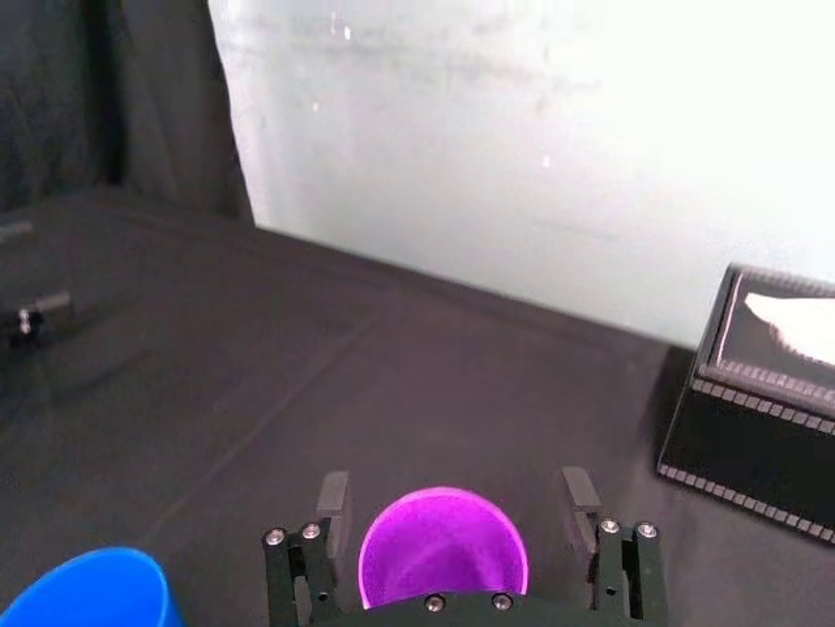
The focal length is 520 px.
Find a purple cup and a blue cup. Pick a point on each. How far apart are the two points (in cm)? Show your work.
Purple cup: at (441, 538), depth ≈ 23.0 cm
Blue cup: at (106, 587), depth ≈ 22.1 cm
Offset across the image ≈ 14.7 cm
Depth offset = 23.0 − 22.1 = 0.9 cm
Distance = √(offset across the image² + depth offset²) = √(14.7² + 0.9²) = 14.7 cm
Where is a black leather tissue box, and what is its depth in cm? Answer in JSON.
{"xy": [749, 440], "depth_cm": 27.9}
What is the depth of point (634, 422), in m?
0.370
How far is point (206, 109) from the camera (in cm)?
80.0
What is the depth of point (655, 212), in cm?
64.2
